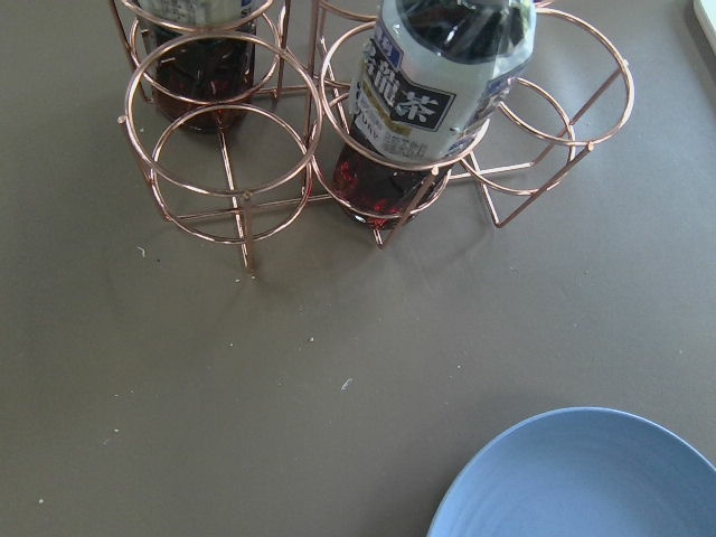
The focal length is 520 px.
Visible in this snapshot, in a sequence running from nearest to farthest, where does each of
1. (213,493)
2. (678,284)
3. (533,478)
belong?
(213,493) < (533,478) < (678,284)

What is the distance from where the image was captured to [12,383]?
288 millimetres

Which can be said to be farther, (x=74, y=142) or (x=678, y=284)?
(x=678, y=284)

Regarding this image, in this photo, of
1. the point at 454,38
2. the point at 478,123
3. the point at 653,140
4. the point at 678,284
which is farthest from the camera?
the point at 653,140

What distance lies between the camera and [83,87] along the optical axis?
1.145ft

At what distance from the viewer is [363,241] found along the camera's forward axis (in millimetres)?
353

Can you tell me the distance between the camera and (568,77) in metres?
0.431

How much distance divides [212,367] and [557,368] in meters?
0.226

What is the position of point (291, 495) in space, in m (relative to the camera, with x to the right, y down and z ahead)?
(-0.038, 0.128, 0.298)

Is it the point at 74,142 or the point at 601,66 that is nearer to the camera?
the point at 74,142

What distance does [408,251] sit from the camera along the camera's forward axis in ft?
1.172

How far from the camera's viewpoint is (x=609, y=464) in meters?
0.329

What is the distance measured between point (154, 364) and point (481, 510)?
0.212m

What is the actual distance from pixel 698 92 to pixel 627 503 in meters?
0.354

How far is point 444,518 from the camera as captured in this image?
288 mm

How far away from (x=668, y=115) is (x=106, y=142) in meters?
0.441

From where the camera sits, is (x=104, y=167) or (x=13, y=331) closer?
(x=13, y=331)

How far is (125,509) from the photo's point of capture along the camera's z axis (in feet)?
0.920

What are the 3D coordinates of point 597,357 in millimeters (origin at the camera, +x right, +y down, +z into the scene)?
(165, 59, 360)

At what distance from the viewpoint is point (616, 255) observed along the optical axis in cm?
38.7

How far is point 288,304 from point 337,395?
0.064 meters

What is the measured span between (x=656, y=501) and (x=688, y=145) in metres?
0.285

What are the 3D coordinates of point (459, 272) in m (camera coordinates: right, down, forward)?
(0.070, 0.001, 0.359)
